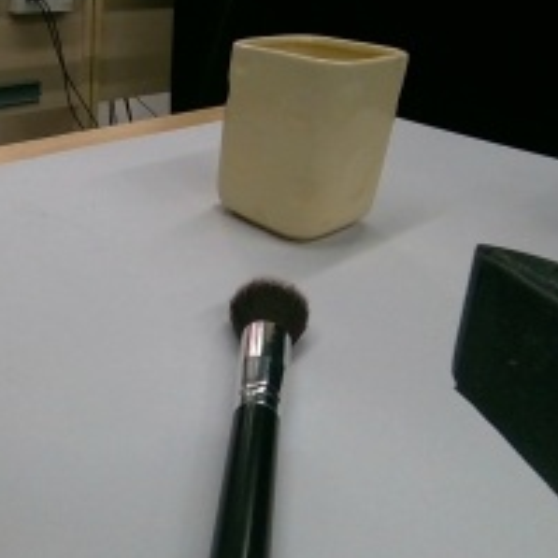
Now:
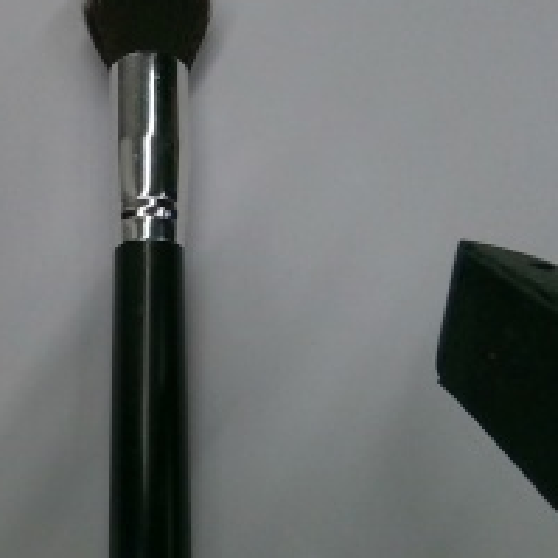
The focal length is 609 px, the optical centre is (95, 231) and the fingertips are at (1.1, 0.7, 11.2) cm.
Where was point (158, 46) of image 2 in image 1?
[275, 319]
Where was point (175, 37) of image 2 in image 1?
[286, 319]
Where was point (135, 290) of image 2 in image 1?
[243, 426]
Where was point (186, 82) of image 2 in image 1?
[290, 349]
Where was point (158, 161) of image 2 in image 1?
[269, 369]
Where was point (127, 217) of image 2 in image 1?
[244, 391]
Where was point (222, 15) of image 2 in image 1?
[317, 329]
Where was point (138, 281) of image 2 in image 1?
[246, 421]
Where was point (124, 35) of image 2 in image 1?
[254, 312]
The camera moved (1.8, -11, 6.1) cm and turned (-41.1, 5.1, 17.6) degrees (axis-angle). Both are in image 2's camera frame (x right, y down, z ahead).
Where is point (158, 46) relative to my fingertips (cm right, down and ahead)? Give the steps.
In image 1: (275, 319)
Lens distortion: small
Corrected for the turn = (275, 319) rotated by (41.1, -5.1, -17.6) degrees = (191, -219)
Shift in y = -219 - 46 = -265 px
Pixels from centre = -219 - 231 = -450 px
Depth = (focal length · move down - pixels from centre · move ahead) / shift = (609 · (-11) - (-450) · 6.1) / (-265) = (-6699 - (-2745)) / (-265) = -3954 / (-265) = 14.9 cm
Right of the camera = (x - centre x) · depth / focal length = (158 - 95) · 14.9 / 609 = 1.5 cm
Down from the camera = (y - centre y) · depth / focal length = (46 - 231) · 14.9 / 609 = -4.5 cm
From the fingertips = (right, down, depth) - fingertips = (1.5, -4.5, 14.9) - (1.1, 0.7, 11.2) = (0.4, -5.2, 3.7) cm
Between the fingers? no
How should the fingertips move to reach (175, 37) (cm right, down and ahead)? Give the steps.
In image 1: (286, 319)
Lens distortion: small
Corrected for the turn = (286, 319) rotated by (41.1, -5.1, -17.6) degrees = (203, -223)
Shift in y = -223 - 37 = -260 px
Pixels from centre = -223 - 231 = -454 px
Depth = (focal length · move down - pixels from centre · move ahead) / shift = (609 · (-11) - (-454) · 6.1) / (-260) = (-6699 - (-2769.4)) / (-260) = -3929.6 / (-260) = 15.1 cm
Right of the camera = (x - centre x) · depth / focal length = (175 - 95) · 15.1 / 609 = 2.0 cm
Down from the camera = (y - centre y) · depth / focal length = (37 - 231) · 15.1 / 609 = -4.8 cm
From the fingertips = (right, down, depth) - fingertips = (2.0, -4.8, 15.1) - (1.1, 0.7, 11.2) = (0.9, -5.5, 3.9) cm
Between the fingers? no
